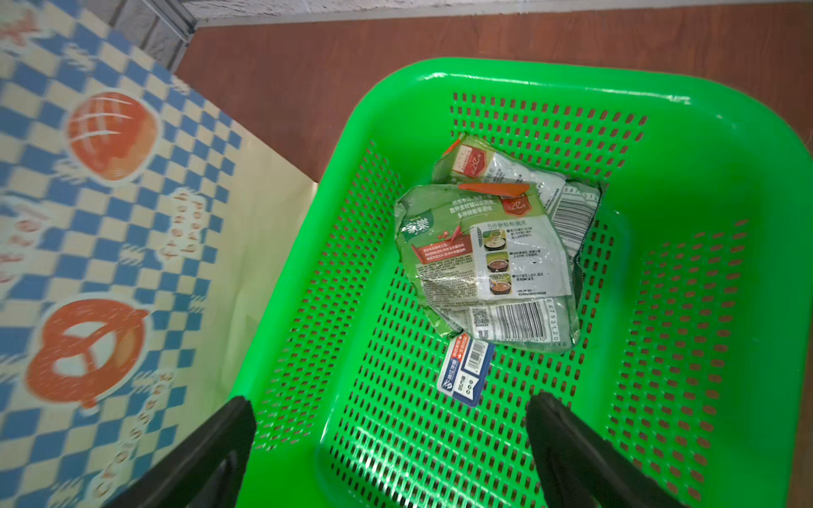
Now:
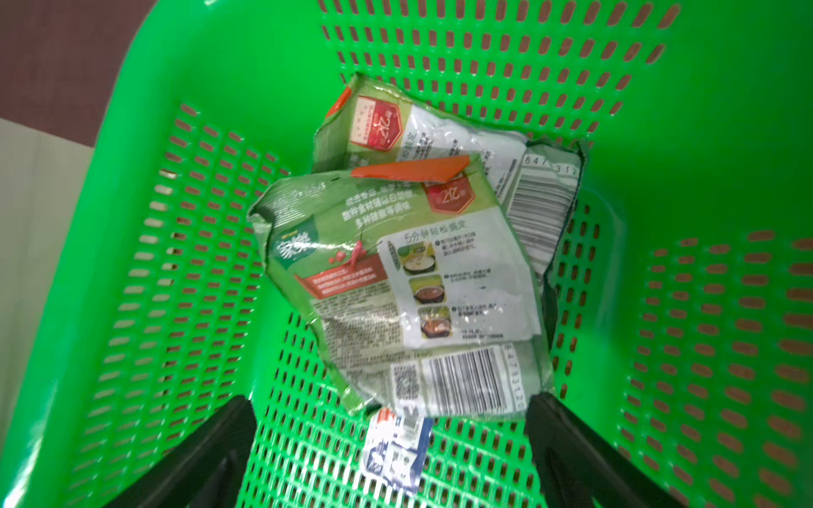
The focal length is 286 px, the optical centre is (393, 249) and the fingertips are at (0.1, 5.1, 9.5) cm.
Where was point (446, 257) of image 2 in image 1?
[513, 240]
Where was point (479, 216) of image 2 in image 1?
[534, 219]
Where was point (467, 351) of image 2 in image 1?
[521, 302]
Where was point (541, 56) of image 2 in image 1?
[577, 132]
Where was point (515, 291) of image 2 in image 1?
[555, 265]
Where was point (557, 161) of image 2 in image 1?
[584, 191]
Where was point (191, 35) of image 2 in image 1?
[387, 103]
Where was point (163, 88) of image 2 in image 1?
[366, 130]
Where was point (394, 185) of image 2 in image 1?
[482, 196]
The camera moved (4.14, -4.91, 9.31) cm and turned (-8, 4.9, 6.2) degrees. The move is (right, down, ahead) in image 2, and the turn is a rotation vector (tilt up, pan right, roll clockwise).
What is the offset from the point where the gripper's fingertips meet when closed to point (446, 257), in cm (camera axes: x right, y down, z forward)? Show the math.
Match in image 1: (513, 240)
Lens distortion: small
Corrected for the turn = (513, 240) rotated by (8, -4.9, -6.2) degrees = (483, 189)
Parallax in y = 189 - 257 = -68 px
Pixels from centre = 189 - 249 = -60 px
Depth = (focal length * move down - pixels from centre * move ahead) / parallax = (286 * (-4.91) - (-60) * 9.31) / (-68) = (-1404.26 - (-558.6)) / (-68) = -845.66 / (-68) = 12.4 cm
Right of the camera = (x - centre x) * depth / focal length = (446 - 393) * 12.4 / 286 = 2.3 cm
Down from the camera = (y - centre y) * depth / focal length = (257 - 249) * 12.4 / 286 = 0.3 cm
Offset = (right, down, depth) - fingertips = (2.3, 0.3, 12.4) - (0.1, 5.1, 9.5) = (2.2, -4.8, 2.9) cm
Between the fingers? no
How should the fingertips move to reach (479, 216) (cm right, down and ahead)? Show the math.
Match in image 1: (534, 219)
Lens distortion: small
Corrected for the turn = (534, 219) rotated by (8, -4.9, -6.2) degrees = (502, 166)
Parallax in y = 166 - 216 = -50 px
Pixels from centre = 166 - 249 = -83 px
Depth = (focal length * move down - pixels from centre * move ahead) / parallax = (286 * (-4.91) - (-83) * 9.31) / (-50) = (-1404.26 - (-772.73)) / (-50) = -631.53 / (-50) = 12.6 cm
Right of the camera = (x - centre x) * depth / focal length = (479 - 393) * 12.6 / 286 = 3.8 cm
Down from the camera = (y - centre y) * depth / focal length = (216 - 249) * 12.6 / 286 = -1.5 cm
Offset = (right, down, depth) - fingertips = (3.8, -1.5, 12.6) - (0.1, 5.1, 9.5) = (3.7, -6.6, 3.1) cm
Between the fingers? no
